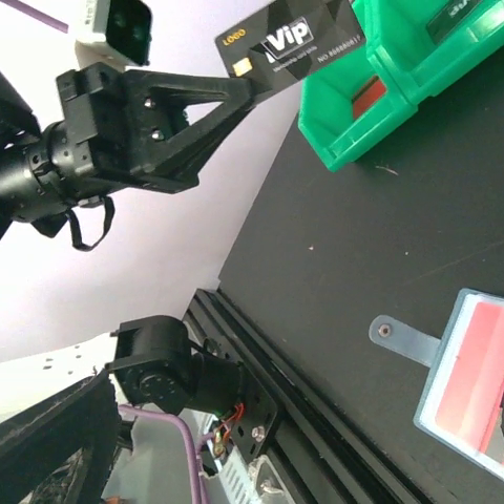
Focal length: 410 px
Input: In this photo, with respect to the red card at column 485, row 373, does the black card at column 292, row 42 appear left or right?
Output: left
Input: Judging by the image, which way, down or up, should the black card at column 292, row 42 go to reach the red card at column 485, row 373?
Output: down
